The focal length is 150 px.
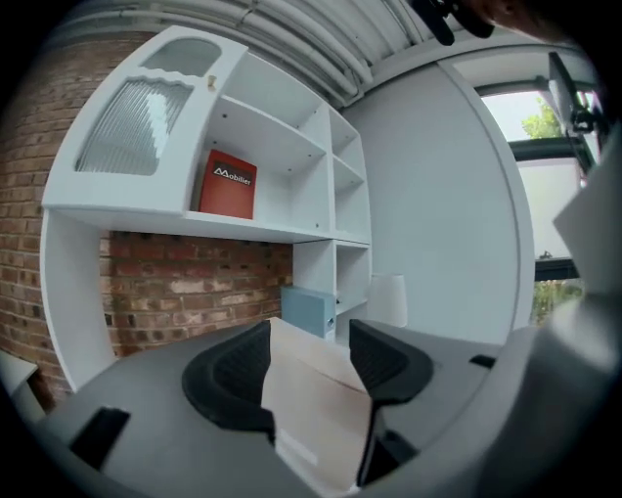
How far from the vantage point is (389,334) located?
0.215 feet

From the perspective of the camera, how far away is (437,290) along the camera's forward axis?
0.679 metres

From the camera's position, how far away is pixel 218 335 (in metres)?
0.063

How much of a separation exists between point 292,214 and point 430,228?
0.792m

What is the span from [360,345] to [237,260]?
57.8 cm

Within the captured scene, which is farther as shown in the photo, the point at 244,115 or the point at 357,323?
the point at 244,115

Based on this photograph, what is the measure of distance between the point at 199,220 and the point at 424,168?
45.88 inches

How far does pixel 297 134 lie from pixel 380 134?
3.270ft

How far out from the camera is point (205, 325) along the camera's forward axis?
0.452 m

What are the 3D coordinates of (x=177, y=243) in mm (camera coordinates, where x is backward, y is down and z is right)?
(-410, -20, -462)

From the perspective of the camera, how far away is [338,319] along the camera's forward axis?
766 millimetres

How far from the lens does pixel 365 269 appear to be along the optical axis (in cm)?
67.3

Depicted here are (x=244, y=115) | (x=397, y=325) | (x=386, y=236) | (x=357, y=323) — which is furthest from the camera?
(x=386, y=236)

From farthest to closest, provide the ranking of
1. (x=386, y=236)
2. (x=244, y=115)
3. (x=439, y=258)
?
(x=386, y=236) → (x=439, y=258) → (x=244, y=115)

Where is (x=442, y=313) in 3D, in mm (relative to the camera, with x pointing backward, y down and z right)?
(-637, 368, 745)

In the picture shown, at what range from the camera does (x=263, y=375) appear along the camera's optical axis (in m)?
0.076

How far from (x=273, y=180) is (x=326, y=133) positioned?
0.979ft

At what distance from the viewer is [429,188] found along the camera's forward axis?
73.0 cm

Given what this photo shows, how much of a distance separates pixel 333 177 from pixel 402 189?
0.658 metres

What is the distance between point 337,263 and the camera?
793mm

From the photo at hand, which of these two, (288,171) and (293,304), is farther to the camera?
(288,171)

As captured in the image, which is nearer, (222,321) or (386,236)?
(222,321)

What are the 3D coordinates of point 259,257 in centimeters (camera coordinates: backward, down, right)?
(-62.3, 3.9, -22.3)
